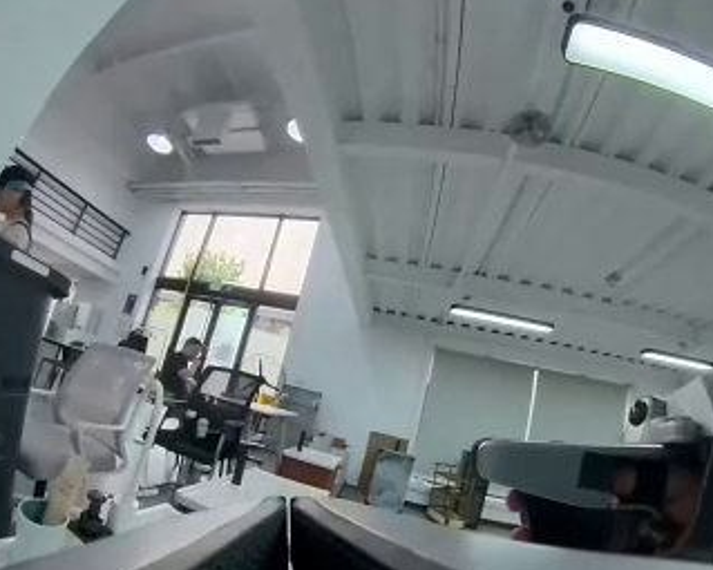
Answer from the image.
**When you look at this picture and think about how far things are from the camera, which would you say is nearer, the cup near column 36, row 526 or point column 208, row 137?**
the cup near column 36, row 526

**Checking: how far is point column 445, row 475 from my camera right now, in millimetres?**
4319 mm

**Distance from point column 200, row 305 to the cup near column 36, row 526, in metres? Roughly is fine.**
6.04 m

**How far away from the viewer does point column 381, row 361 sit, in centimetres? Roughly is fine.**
515 cm

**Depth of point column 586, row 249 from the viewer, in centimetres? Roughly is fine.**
271 cm

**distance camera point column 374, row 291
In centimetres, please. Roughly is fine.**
475 cm

